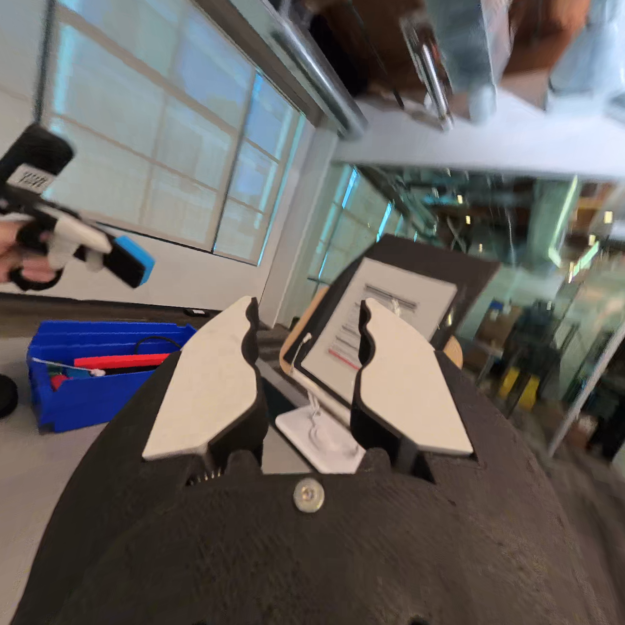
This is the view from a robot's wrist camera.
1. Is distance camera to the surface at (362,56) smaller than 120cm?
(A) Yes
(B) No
B
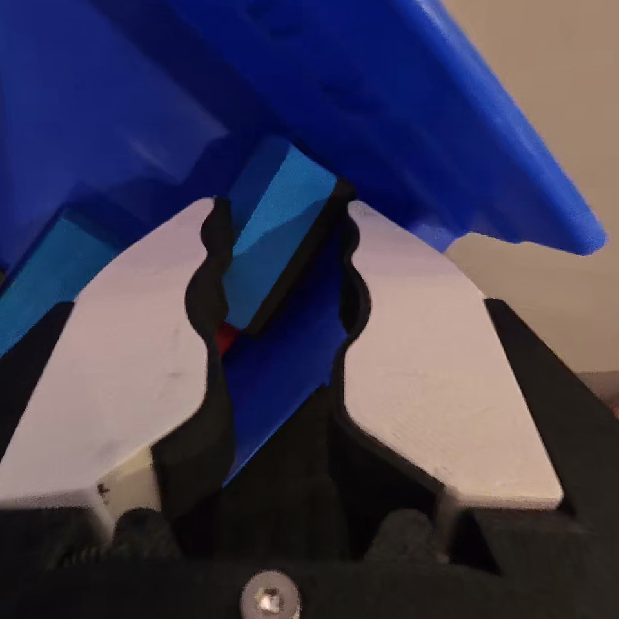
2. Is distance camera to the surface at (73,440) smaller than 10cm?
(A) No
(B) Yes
B
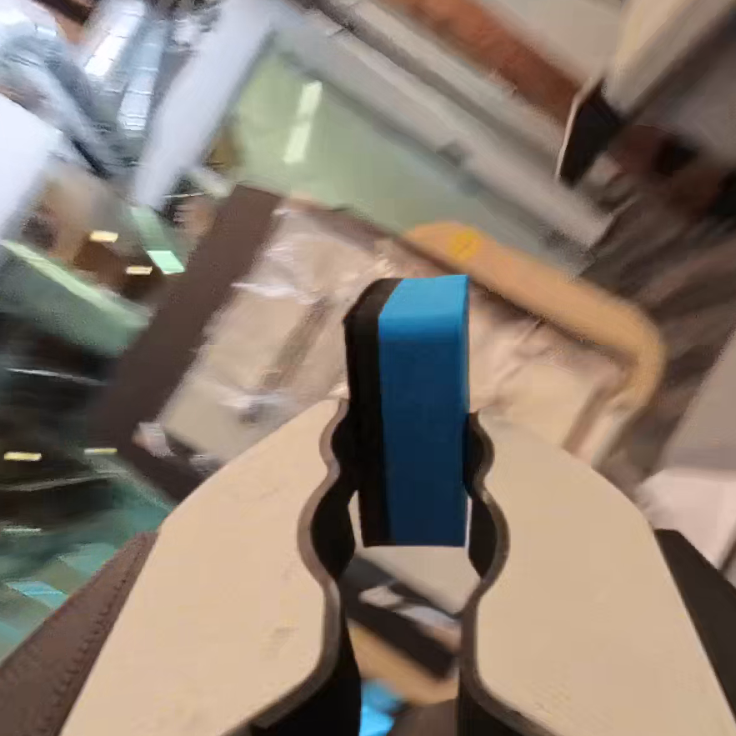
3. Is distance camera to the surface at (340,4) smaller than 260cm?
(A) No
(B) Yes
A
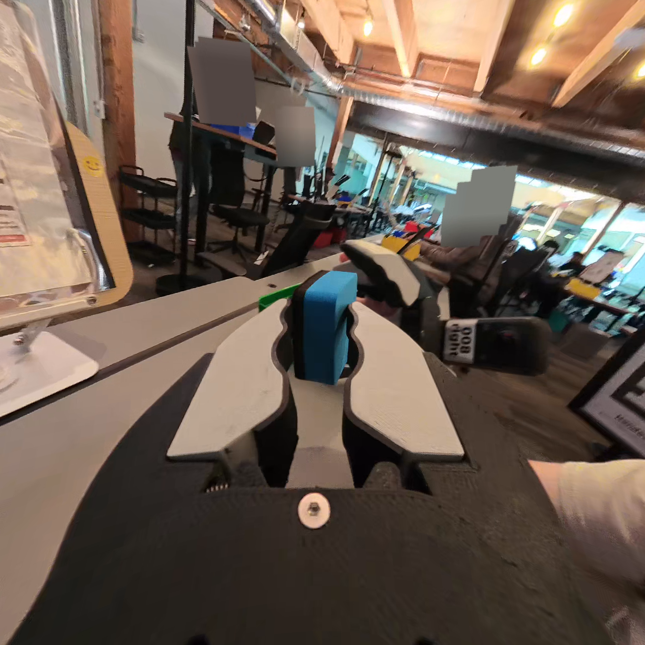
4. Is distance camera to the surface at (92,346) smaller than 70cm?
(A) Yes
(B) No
A
